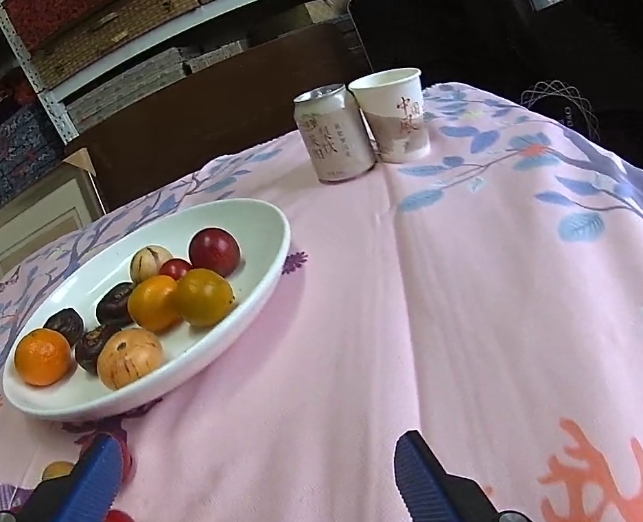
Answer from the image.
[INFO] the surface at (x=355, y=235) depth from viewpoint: 32.1 centimetres.
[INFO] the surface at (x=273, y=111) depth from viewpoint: 112.0 centimetres.
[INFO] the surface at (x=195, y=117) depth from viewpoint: 111.5 centimetres.
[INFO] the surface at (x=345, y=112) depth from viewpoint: 38.8 centimetres.
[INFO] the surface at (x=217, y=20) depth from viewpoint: 114.2 centimetres.
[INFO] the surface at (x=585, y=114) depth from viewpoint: 101.8 centimetres.
